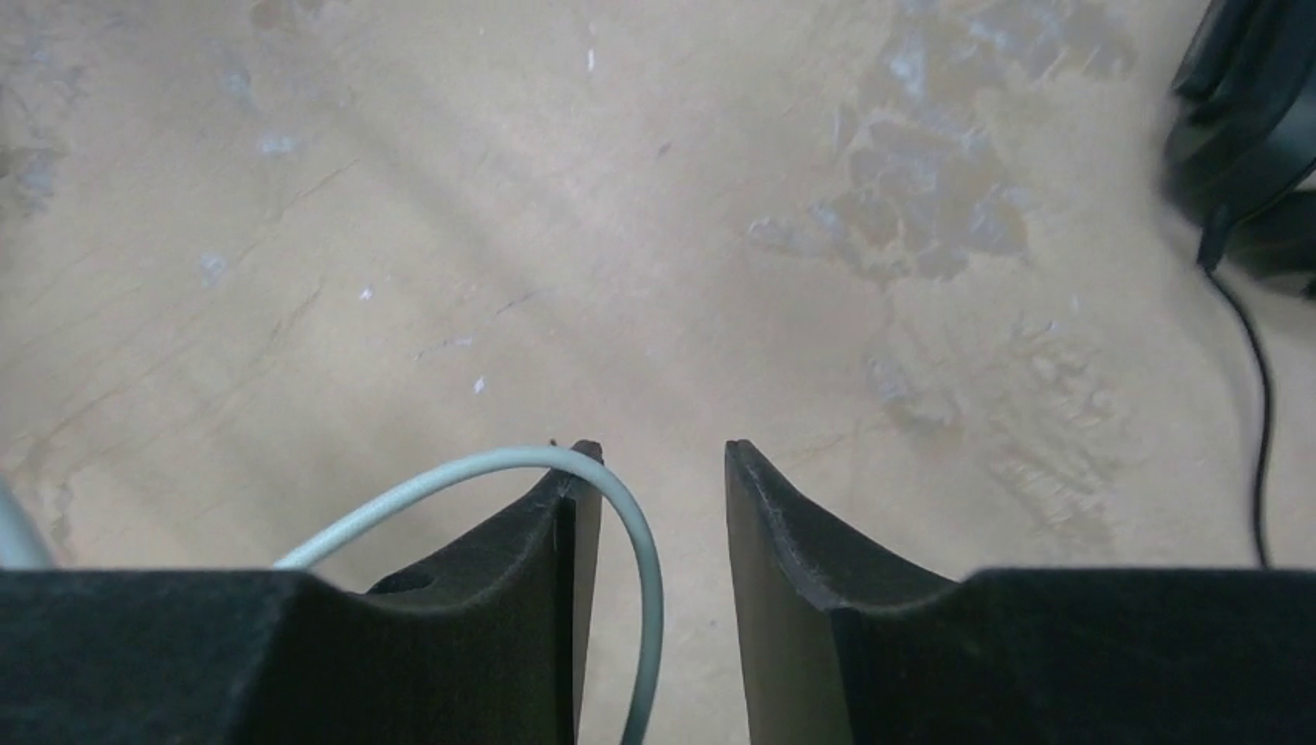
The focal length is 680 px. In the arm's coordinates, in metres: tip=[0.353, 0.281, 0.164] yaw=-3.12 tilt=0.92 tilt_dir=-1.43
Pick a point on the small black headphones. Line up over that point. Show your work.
Small black headphones: pixel (1240, 148)
Going straight down, the gripper lands at: (718, 424)
Offset right in the image ≈ 0.175 m
Offset up in the image ≈ 0.093 m
Image right, in the arm's axes = (cos(yaw), sin(yaw)) = (cos(-3.12), sin(-3.12)) = (-1.000, -0.022)
Image up, in the arm's axes = (-sin(yaw), cos(yaw)) = (0.022, -1.000)
Move = offset right * image right + offset up * image up = 0.175 * (-1.000, -0.022) + 0.093 * (0.022, -1.000) = (-0.173, -0.097) m
Target = tip + move = (0.353, 0.281) + (-0.173, -0.097) = (0.180, 0.184) m
Length of the move = sqrt((-0.173)^2 + (-0.097)^2) = 0.198 m
Already lined up (within 0.02 m)? 0.198 >= 0.02, so no
